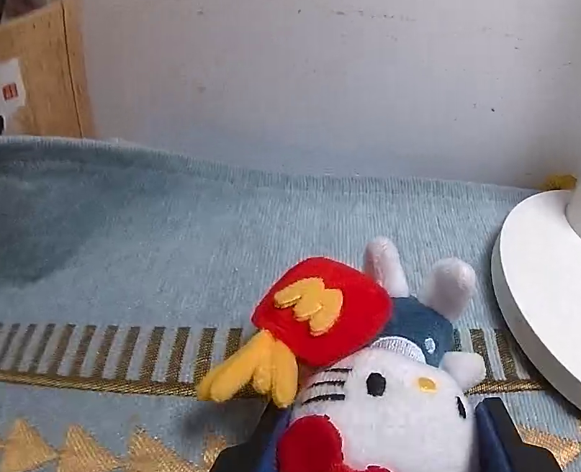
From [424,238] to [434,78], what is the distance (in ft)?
0.269

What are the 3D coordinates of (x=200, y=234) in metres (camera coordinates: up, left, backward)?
(0.001, 0.042, -0.206)

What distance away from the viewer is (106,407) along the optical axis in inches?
5.55

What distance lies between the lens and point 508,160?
0.227 m

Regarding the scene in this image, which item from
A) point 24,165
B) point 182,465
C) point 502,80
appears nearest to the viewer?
point 182,465

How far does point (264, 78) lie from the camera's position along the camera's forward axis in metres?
0.210

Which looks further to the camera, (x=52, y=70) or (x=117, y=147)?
(x=117, y=147)

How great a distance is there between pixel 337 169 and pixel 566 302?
13.5 centimetres

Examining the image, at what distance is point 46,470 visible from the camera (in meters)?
0.121

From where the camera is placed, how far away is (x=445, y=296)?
0.425 ft

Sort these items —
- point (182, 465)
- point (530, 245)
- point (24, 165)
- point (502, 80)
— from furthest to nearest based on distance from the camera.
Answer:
1. point (502, 80)
2. point (530, 245)
3. point (24, 165)
4. point (182, 465)

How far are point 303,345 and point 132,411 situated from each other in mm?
71

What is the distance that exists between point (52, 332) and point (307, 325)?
118mm

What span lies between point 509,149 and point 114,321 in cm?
21.7

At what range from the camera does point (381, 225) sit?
0.686ft

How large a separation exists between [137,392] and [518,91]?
0.225 metres

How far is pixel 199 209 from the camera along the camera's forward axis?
0.705 ft

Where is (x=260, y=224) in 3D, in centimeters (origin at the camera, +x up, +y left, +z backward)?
(0.6, 1.4, -21.2)

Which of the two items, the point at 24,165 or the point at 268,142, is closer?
the point at 24,165

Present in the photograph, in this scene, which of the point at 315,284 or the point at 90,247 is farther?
the point at 90,247

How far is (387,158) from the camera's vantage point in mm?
232

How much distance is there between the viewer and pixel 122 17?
0.190m

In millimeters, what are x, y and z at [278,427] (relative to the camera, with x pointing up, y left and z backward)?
(-45, 4, -99)
